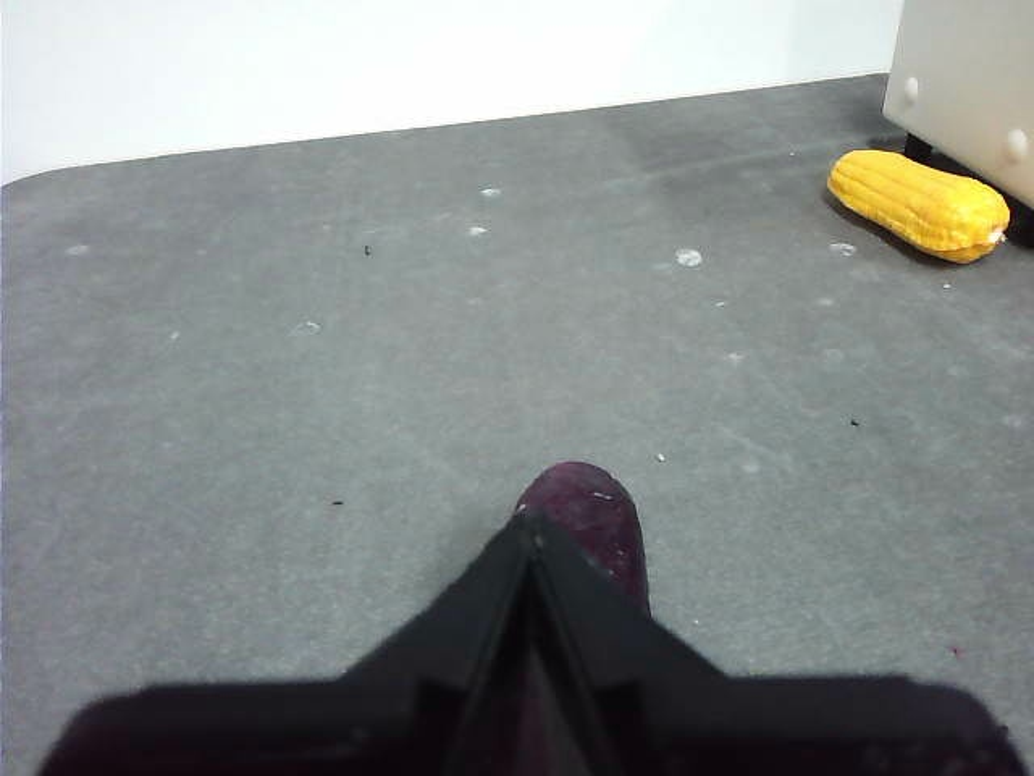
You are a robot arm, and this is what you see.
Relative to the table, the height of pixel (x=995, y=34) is 10.5cm.
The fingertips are 11.0cm off the table.
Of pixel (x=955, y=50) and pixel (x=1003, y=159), pixel (x=955, y=50) is higher.
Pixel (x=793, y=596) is 0.0cm above the table.
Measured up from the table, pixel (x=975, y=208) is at 3.7cm.
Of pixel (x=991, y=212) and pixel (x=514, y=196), pixel (x=991, y=212) is higher.
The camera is 20.6cm above the table.
